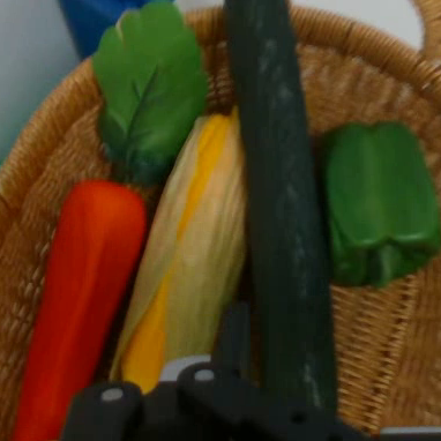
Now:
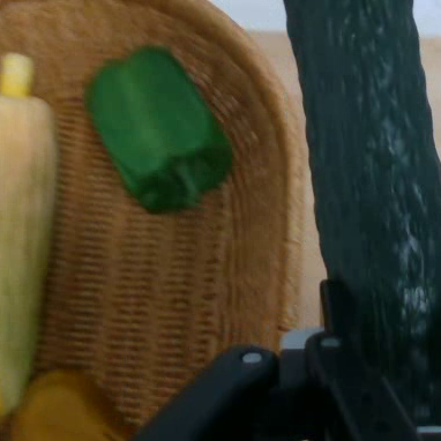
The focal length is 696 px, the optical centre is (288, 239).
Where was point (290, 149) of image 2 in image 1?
out of view
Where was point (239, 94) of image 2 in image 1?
out of view
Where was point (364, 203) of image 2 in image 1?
out of view
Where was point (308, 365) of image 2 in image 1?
on the gripper
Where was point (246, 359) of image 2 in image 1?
on the gripper
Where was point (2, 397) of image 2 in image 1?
hidden
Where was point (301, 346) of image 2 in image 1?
on the gripper
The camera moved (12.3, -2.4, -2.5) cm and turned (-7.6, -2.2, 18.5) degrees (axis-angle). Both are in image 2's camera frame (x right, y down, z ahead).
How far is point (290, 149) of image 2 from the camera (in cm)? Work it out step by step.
Match in image 1: out of view, so can't triangulate
Estimated depth ~ 36.2 cm
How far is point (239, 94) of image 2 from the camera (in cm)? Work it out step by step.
Match in image 1: out of view, so can't triangulate
Estimated depth ~ 41.0 cm
